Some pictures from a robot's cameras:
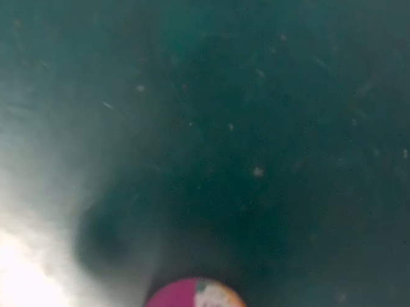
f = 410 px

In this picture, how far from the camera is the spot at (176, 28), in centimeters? 11.1
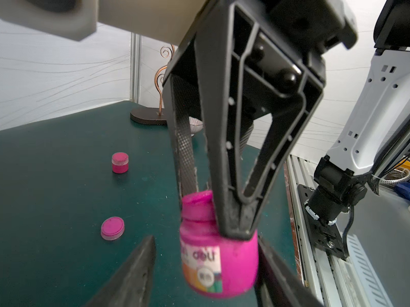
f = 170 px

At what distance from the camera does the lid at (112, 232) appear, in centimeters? 26.9
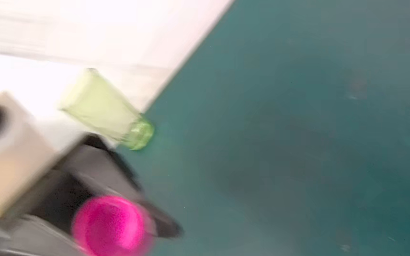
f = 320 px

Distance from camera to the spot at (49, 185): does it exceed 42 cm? No.
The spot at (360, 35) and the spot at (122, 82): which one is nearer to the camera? spot at (360, 35)
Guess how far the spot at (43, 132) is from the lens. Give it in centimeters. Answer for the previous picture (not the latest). 45.0
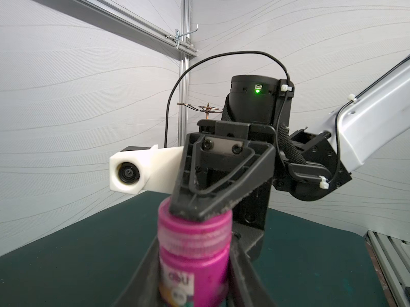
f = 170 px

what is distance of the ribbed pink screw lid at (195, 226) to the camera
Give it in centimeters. 7.1
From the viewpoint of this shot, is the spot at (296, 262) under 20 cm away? No.
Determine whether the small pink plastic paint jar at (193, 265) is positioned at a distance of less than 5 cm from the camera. No.
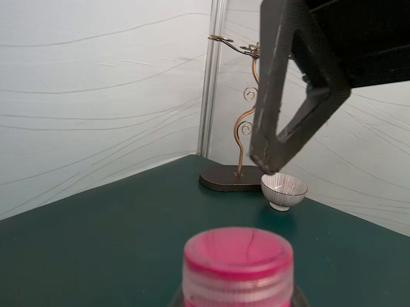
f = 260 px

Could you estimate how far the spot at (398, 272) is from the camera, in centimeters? 42.8
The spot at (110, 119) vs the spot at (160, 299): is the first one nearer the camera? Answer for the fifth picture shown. No.
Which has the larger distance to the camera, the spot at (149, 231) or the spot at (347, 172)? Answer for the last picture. spot at (347, 172)
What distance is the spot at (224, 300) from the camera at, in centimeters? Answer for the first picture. 11.3
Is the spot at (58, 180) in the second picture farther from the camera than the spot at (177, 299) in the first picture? Yes.
